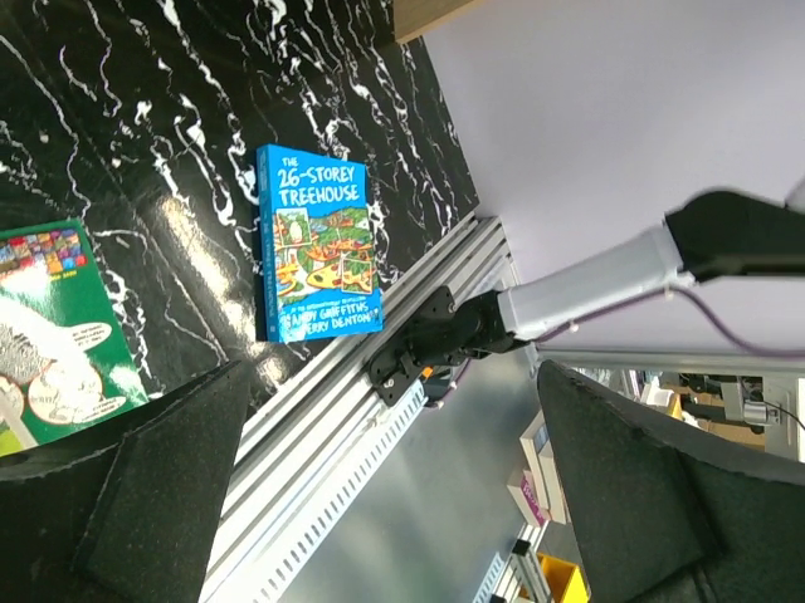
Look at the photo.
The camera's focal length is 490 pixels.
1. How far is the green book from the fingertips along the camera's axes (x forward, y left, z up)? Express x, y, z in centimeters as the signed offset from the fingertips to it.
(19.5, 23.6, -2.7)
